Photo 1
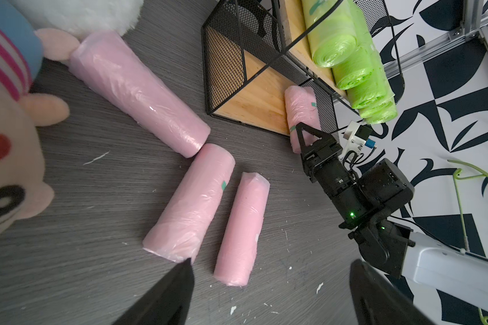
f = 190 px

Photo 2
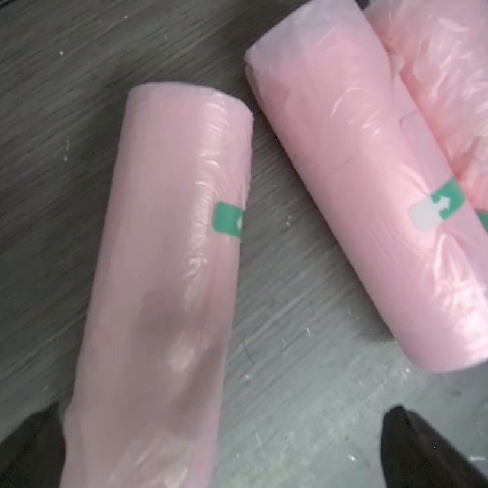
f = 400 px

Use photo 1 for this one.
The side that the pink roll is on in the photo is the left.
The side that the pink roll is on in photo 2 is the right.
